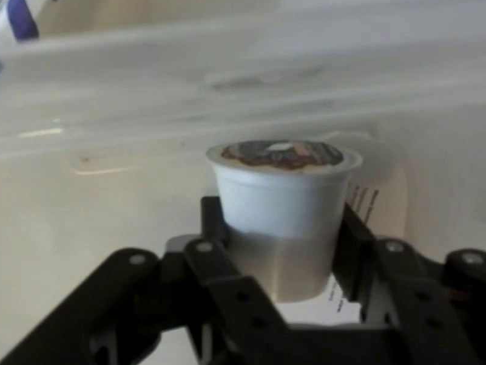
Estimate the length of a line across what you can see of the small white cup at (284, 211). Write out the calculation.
Actual span ≈ 5.9 cm
Endpoints: (284, 139), (284, 302)
Span in the image = 302 - 139 = 163 px
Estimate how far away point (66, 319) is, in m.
0.094
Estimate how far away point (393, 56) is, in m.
0.189
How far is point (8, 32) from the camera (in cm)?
13.7
